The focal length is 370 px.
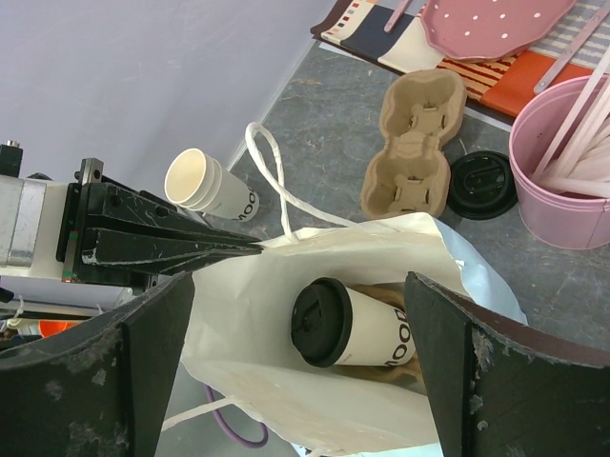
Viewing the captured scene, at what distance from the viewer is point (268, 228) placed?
2.065 ft

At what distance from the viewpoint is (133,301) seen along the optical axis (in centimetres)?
11.2

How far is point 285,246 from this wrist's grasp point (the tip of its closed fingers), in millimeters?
143

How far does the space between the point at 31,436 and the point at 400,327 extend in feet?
1.218

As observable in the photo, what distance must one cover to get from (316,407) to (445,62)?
0.491 m

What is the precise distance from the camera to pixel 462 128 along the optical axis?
1.628 ft

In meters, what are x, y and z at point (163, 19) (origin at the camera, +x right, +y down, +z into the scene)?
(-0.219, -0.329, 0.577)

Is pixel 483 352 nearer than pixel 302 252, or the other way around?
pixel 483 352

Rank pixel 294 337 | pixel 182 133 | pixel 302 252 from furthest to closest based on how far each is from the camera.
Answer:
pixel 182 133 > pixel 294 337 > pixel 302 252

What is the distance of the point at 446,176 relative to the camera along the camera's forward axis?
43.3 cm

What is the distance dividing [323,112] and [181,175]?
0.846 feet

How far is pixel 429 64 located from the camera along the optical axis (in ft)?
1.788

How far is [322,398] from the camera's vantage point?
0.983 ft

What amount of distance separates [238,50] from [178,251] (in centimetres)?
54.5

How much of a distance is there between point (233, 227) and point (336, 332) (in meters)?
0.375

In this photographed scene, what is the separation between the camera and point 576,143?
1.068 feet

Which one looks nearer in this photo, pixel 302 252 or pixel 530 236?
pixel 302 252

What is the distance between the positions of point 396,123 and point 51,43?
0.487 m

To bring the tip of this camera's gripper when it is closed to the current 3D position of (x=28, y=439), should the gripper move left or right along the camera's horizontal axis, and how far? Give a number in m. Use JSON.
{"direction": "left", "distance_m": 0.044}

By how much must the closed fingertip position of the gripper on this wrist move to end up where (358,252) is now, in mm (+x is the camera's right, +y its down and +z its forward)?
(50, 0, 176)

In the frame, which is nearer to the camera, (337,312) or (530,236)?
(337,312)

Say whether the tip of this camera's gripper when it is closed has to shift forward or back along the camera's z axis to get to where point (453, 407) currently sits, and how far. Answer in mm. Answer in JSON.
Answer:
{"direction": "back", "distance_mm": 46}

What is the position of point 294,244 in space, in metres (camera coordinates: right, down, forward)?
(-0.006, 0.011, 0.285)

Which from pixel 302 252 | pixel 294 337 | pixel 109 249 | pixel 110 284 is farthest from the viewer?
pixel 294 337

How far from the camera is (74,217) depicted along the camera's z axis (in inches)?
8.89

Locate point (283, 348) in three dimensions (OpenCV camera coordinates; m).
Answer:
(-0.020, 0.122, 0.378)

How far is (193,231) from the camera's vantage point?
10.54 inches
